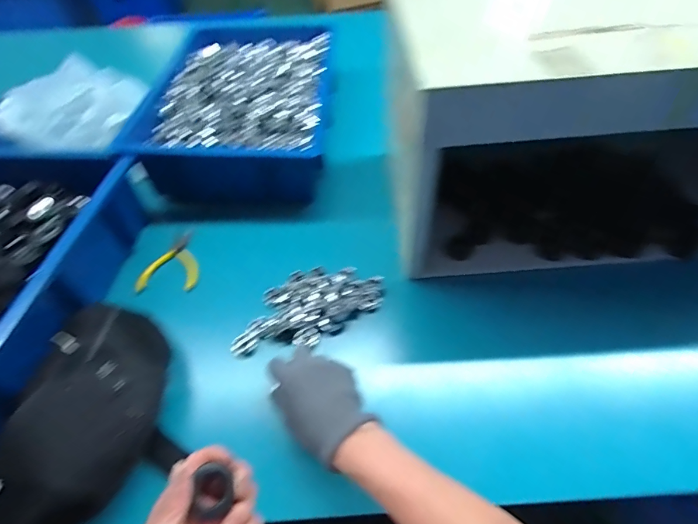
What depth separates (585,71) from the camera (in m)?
0.332

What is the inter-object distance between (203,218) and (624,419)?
2.145 ft

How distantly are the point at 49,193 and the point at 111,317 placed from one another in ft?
0.921

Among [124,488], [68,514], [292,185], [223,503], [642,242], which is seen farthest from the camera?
[292,185]

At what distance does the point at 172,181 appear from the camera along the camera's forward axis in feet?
1.936

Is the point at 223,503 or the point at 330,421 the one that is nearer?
the point at 223,503

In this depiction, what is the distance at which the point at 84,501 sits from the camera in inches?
13.74

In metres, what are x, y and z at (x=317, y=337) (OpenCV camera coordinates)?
(-0.039, 0.095, 0.485)

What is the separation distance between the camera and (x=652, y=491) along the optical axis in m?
0.377

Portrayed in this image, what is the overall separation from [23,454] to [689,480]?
0.628 metres

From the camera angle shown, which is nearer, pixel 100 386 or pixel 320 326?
pixel 100 386

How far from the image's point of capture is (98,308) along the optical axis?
1.543 ft

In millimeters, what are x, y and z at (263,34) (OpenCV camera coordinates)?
(-194, -515, 871)

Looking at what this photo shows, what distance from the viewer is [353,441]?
34.2cm

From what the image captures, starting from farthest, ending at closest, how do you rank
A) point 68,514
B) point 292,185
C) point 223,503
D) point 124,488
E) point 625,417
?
point 292,185 → point 625,417 → point 124,488 → point 68,514 → point 223,503

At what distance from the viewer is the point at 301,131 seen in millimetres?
647

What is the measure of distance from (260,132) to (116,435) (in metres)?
0.488

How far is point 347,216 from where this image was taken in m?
0.659

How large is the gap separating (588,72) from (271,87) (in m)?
0.533

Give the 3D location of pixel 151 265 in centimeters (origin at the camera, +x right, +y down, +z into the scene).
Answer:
(-28.7, 0.5, 56.0)

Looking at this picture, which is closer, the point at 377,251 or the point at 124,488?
the point at 124,488

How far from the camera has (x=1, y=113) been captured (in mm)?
700

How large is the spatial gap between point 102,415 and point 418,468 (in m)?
0.303
